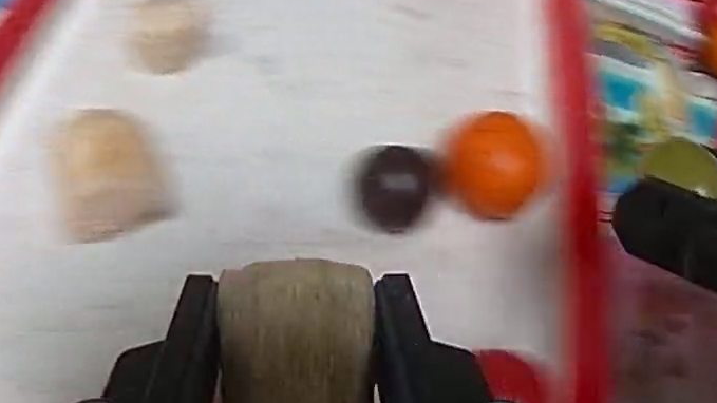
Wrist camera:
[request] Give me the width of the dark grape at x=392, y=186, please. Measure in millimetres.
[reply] Around 27 mm across.
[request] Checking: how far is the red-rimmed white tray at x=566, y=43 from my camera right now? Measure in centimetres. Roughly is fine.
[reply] Close to 25 cm.
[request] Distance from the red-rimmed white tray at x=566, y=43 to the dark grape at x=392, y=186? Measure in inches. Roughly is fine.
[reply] ~5 in
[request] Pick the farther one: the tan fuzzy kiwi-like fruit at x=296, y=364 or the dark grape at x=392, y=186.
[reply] The dark grape, I'd say.
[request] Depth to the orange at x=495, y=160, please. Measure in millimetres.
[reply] The depth is 194 mm.
